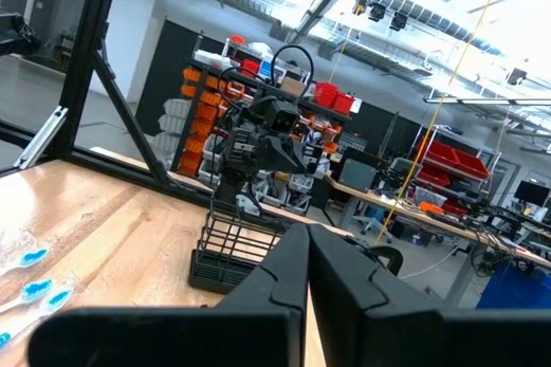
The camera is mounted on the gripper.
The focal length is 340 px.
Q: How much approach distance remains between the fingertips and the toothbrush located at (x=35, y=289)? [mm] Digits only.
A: 174
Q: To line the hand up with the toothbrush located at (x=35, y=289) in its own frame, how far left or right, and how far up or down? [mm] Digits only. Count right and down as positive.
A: [-244, 163]
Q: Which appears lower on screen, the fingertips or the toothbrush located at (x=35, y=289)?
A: the toothbrush located at (x=35, y=289)
